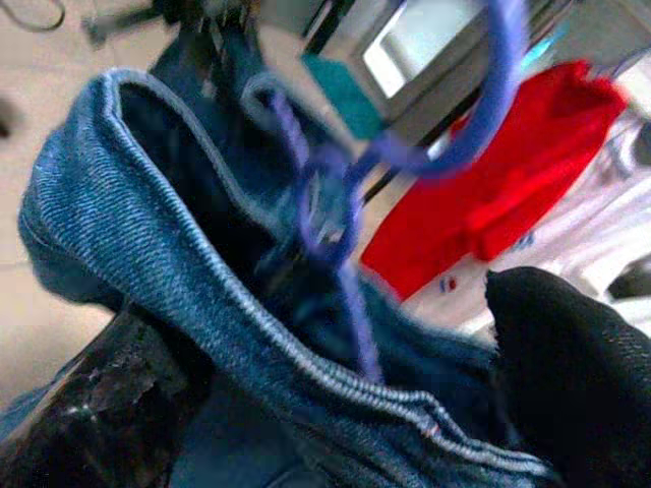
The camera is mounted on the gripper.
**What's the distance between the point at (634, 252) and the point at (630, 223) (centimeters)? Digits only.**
5.3

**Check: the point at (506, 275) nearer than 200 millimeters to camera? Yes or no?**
yes

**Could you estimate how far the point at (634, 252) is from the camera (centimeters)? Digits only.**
56.6

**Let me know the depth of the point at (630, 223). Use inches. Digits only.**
23.4

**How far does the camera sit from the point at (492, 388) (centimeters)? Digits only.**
9.2

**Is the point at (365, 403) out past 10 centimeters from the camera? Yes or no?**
no

